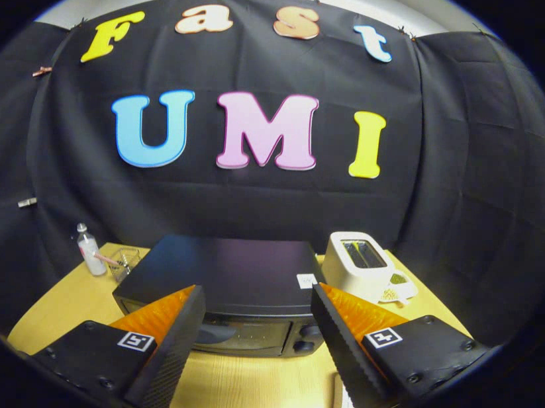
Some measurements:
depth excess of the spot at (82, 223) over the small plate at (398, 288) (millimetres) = 169
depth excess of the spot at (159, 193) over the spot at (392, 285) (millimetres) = 242
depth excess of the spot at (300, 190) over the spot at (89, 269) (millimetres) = 386
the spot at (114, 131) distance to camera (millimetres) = 641
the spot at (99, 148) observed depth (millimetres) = 641
